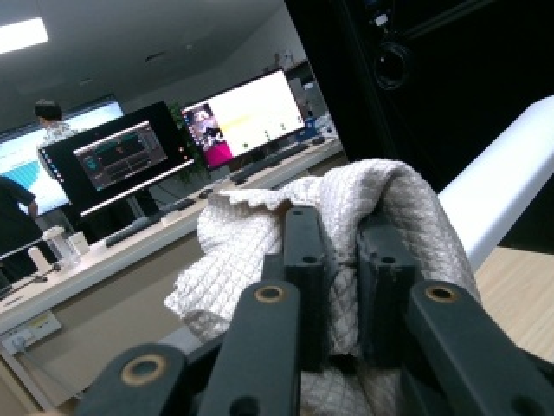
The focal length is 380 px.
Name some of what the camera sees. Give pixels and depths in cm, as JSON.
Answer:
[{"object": "white quilted cloth", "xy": [352, 208], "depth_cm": 9.2}, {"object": "ceiling light panel", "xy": [11, 35], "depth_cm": 366.3}, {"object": "long desk", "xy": [111, 260], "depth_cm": 150.2}]

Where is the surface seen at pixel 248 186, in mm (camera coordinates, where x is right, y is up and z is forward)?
(-126, 98, 1717)

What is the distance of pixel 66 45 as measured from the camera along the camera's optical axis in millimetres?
4406

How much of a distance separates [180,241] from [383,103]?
100.7 centimetres

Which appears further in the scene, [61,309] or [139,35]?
[139,35]

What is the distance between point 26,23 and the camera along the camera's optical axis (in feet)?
11.909

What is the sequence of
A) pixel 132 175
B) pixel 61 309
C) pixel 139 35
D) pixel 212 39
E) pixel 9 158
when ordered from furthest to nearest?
pixel 212 39 → pixel 139 35 → pixel 9 158 → pixel 132 175 → pixel 61 309

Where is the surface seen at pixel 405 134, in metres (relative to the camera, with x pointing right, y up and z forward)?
(0.531, 0.302, 1.511)

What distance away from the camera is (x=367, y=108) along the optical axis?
60.62 inches

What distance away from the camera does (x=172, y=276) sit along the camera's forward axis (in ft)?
5.266

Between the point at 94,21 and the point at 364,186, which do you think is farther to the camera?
the point at 94,21

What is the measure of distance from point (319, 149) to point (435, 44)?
0.749 meters

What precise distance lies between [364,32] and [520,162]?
1415mm

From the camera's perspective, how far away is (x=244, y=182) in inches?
70.55

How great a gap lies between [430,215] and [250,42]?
20.271ft

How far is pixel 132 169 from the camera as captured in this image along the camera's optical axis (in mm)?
1910

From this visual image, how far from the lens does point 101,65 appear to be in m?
5.114

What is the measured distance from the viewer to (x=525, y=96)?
3.626 ft
